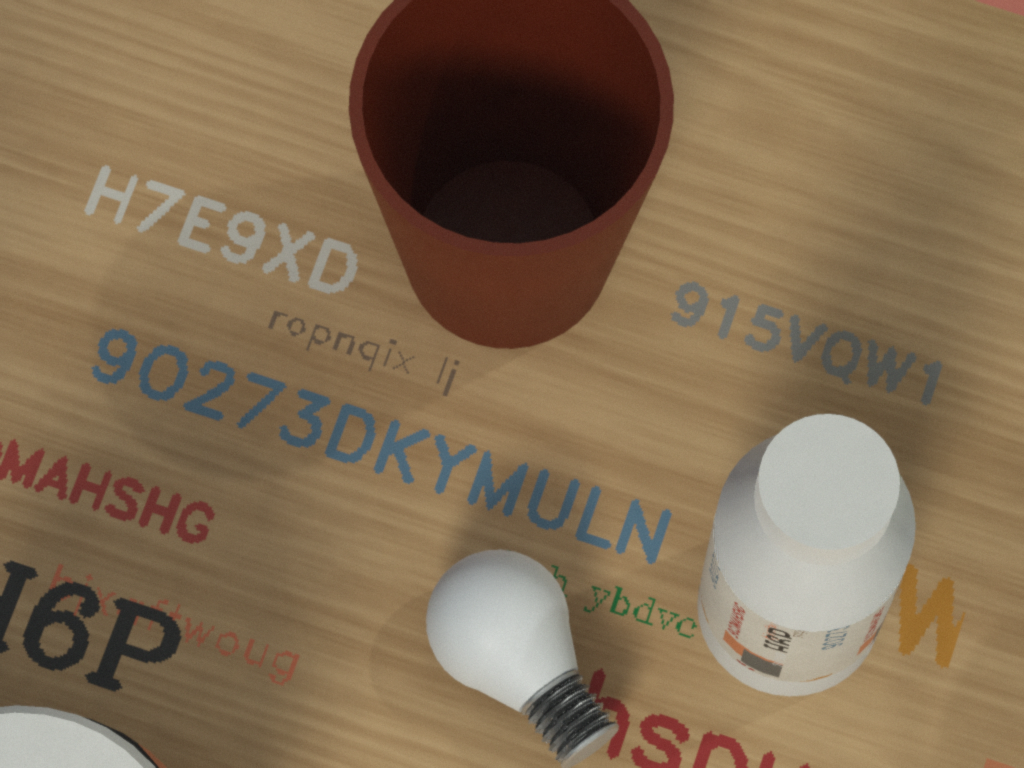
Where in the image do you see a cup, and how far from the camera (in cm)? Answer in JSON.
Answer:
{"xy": [510, 153], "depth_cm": 93.3}

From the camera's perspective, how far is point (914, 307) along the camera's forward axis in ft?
3.052

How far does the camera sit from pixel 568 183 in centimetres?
93.5

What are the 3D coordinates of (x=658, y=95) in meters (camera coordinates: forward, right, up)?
(0.844, 0.033, 0.064)

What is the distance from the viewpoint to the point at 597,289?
0.907 meters

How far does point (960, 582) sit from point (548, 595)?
104 millimetres

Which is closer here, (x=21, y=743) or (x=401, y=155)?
(x=21, y=743)

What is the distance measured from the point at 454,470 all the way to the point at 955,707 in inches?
5.21

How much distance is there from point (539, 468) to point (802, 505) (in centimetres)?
12.6

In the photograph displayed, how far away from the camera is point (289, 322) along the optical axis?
927 millimetres

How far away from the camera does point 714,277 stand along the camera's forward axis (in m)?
0.932

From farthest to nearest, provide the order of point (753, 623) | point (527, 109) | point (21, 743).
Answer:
1. point (527, 109)
2. point (753, 623)
3. point (21, 743)

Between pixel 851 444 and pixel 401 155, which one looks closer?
pixel 851 444

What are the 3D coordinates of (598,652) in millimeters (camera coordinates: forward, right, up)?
(903, 21, -64)

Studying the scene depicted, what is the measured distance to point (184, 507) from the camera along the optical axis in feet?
2.995

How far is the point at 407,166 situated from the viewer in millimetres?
903

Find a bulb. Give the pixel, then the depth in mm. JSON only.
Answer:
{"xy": [517, 647], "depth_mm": 873}

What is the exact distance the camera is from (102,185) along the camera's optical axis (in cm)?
93.8

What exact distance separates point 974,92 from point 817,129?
41 millimetres
